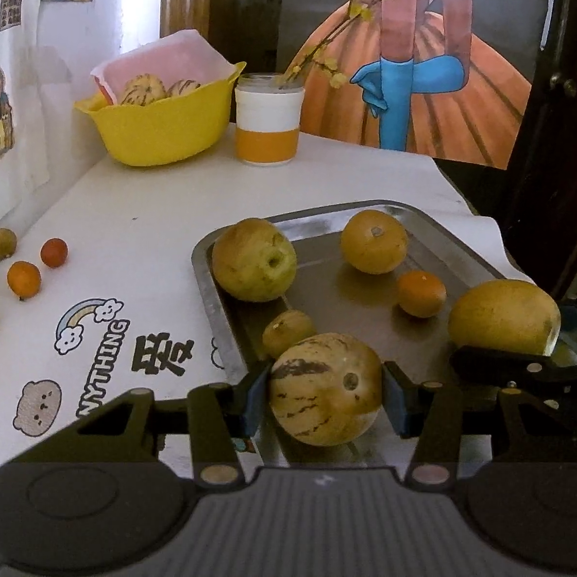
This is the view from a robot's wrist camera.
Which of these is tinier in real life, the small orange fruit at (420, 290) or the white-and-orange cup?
the small orange fruit

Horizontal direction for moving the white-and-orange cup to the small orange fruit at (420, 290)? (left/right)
right

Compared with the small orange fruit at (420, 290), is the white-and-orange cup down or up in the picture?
up

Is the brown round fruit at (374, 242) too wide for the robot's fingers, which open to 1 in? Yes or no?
yes

